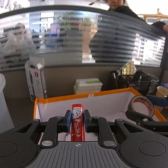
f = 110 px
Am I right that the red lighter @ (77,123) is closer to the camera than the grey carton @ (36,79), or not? Yep.
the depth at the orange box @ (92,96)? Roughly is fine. 28 cm.
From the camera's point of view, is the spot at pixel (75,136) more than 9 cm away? Yep.
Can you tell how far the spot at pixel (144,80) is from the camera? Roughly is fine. 42 cm.
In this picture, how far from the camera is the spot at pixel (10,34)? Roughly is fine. 27 cm.
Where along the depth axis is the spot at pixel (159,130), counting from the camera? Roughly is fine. 10 cm.
